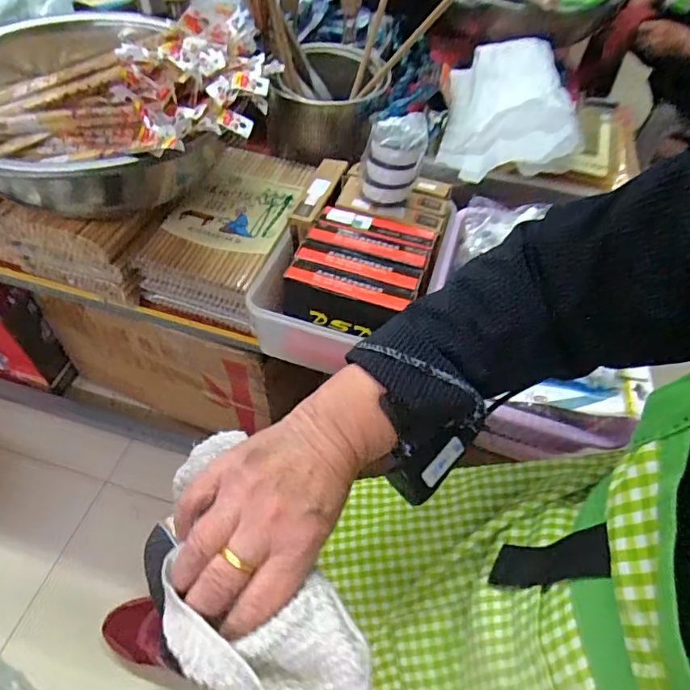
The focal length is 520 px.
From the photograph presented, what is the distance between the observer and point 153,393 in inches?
38.39

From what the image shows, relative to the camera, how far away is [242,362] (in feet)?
2.566

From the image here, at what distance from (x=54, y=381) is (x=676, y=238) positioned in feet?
3.516

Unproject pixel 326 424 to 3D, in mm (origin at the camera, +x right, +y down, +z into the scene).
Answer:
(-12, 49, 323)

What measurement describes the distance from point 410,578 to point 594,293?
249mm

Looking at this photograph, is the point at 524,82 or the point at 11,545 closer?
the point at 524,82

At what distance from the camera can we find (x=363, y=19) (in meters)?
0.878

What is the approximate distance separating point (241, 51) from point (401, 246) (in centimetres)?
29.8

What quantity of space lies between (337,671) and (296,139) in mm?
640

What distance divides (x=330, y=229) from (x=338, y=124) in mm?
198

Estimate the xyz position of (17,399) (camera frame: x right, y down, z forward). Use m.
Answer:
(-0.621, 0.103, 0.989)

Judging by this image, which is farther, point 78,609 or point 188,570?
point 78,609

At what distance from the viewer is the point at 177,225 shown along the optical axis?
1.991ft

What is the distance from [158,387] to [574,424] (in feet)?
2.361

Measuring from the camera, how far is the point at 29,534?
0.908 m

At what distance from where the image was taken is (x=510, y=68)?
30.11 inches

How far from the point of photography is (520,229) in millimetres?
362

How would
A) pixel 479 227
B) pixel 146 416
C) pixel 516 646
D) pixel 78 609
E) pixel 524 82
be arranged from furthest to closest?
pixel 146 416, pixel 78 609, pixel 524 82, pixel 479 227, pixel 516 646

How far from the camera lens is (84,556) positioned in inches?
35.17

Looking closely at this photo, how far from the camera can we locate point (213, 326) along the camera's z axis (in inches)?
24.58

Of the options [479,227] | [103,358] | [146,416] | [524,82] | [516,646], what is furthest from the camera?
[146,416]

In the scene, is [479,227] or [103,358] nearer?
[479,227]

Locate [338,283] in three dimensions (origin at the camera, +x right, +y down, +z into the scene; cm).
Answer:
(-0.7, -6.1, 51.9)
